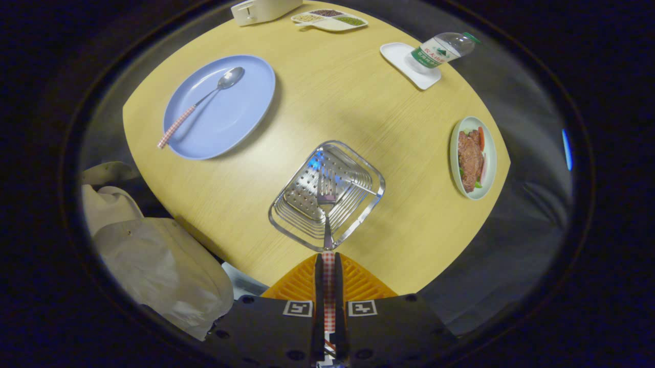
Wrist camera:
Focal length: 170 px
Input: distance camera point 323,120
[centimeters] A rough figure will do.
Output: about 24 cm
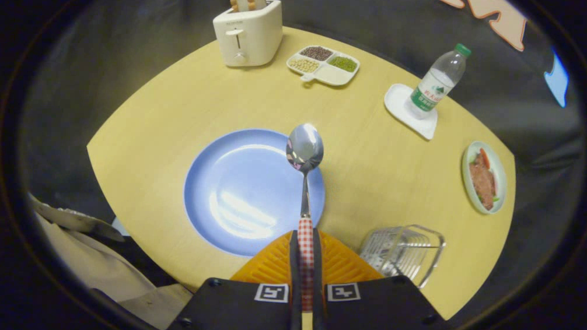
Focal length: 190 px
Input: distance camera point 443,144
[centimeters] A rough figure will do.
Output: about 33 cm
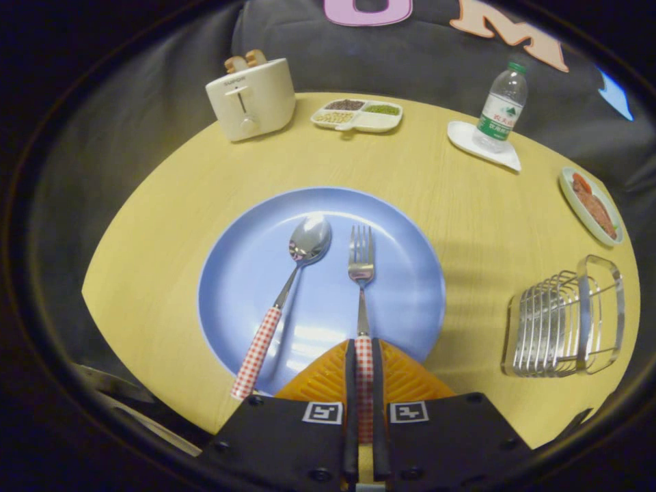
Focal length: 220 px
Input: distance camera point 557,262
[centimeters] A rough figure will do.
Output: about 17 cm
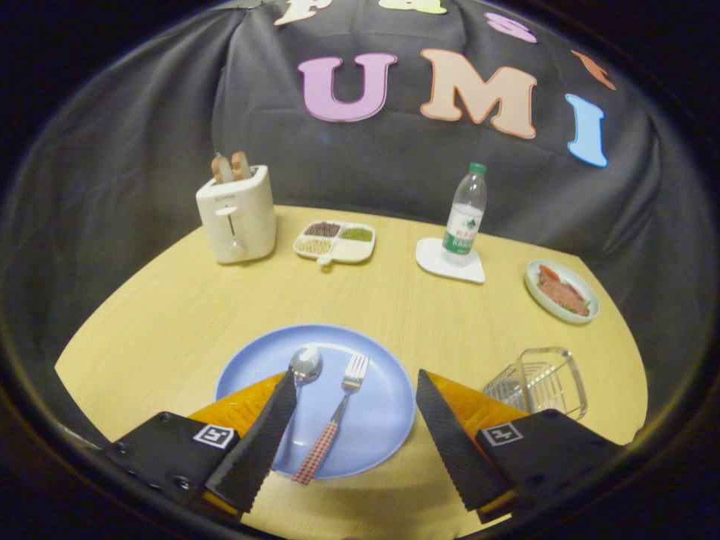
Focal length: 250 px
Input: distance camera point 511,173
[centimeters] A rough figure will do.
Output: about 53 cm
